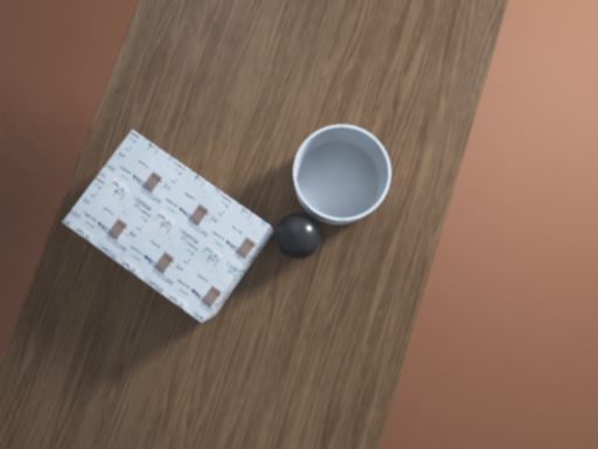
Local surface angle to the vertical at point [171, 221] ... 90 degrees
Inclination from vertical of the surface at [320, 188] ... 90 degrees
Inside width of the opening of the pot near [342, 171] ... 13 centimetres
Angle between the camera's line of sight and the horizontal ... 84 degrees
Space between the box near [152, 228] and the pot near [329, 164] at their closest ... 6 centimetres
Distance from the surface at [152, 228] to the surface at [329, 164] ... 27 centimetres
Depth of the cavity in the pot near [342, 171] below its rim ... 6 centimetres
